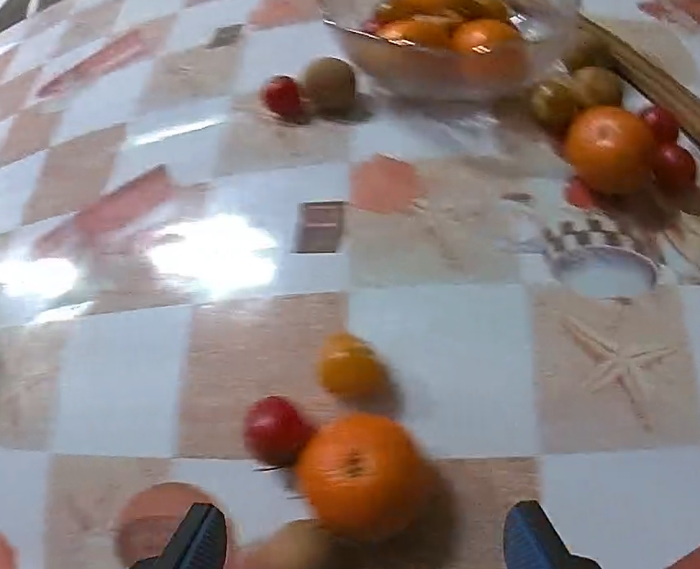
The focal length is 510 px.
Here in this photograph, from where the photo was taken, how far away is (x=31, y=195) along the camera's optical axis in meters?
0.263

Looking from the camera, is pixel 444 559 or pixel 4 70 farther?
pixel 4 70

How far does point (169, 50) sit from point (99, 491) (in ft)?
0.896

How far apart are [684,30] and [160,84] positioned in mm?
326

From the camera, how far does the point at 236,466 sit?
16.8 cm

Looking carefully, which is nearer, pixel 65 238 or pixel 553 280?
pixel 553 280

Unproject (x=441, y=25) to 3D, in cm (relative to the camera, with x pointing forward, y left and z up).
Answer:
(21.6, -4.1, 12.6)

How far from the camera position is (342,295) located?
19.1 centimetres

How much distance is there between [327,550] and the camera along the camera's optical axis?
0.131m

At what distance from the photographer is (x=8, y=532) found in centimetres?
17.0

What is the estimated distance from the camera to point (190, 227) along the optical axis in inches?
8.69

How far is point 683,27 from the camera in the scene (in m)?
0.241

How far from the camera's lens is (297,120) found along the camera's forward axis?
24.0cm

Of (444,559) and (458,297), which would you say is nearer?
(444,559)

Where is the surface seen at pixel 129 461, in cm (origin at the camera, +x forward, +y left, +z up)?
(17.6, 8.8, -6.6)

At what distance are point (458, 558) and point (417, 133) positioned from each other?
17.6cm

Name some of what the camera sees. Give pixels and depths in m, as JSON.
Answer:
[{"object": "red tomato", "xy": [284, 94], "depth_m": 0.231}, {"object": "yellow tomato", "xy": [349, 365], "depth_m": 0.159}, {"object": "brown fruit", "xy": [302, 549], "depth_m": 0.130}]

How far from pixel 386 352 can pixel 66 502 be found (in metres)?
0.146
